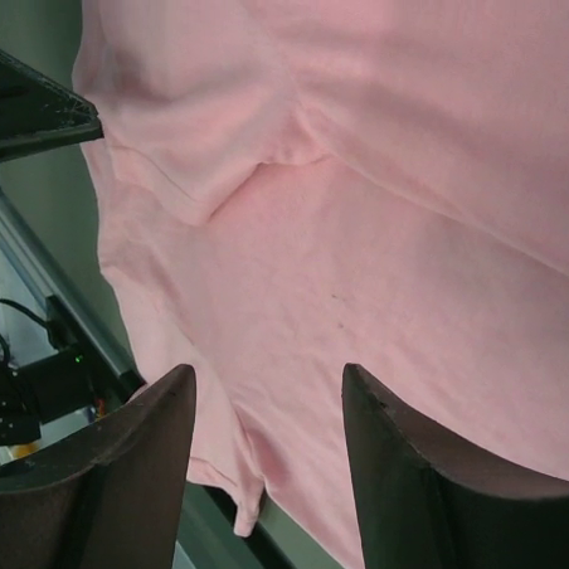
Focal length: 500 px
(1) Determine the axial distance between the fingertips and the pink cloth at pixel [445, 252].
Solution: about 43 mm
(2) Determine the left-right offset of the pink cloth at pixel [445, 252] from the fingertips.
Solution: right 61 mm
